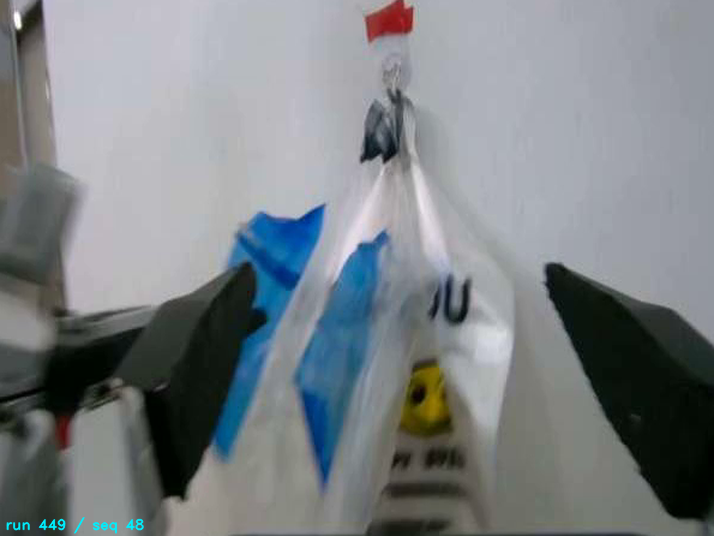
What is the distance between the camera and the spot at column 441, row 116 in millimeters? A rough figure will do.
Maybe 429 millimeters.
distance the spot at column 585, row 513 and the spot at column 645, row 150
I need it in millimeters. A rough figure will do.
Estimated: 259 millimeters.
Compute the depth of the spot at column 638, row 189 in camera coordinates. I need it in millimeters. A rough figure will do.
Somewhere near 342 millimeters.
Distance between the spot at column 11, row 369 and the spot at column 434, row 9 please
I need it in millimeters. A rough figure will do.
roughly 429 millimeters
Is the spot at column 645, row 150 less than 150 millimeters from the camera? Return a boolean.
False
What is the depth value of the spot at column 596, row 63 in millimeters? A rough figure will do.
355 millimeters from the camera.
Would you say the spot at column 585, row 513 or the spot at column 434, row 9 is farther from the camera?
The spot at column 434, row 9 sits farther back.
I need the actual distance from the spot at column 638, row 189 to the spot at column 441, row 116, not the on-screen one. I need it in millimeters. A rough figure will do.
About 194 millimeters apart.
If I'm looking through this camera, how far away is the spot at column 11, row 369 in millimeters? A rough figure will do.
That's 176 millimeters.
